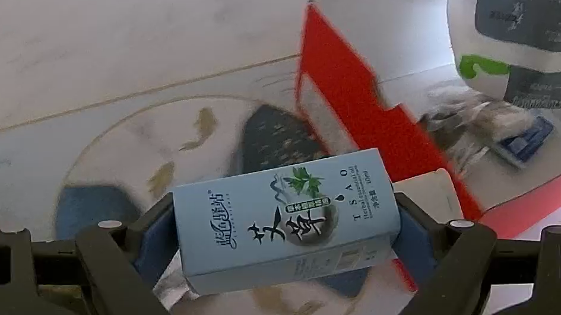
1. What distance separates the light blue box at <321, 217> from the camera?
It's 12.0 centimeters away.
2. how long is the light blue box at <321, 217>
Somewhere around 6.2 centimeters.
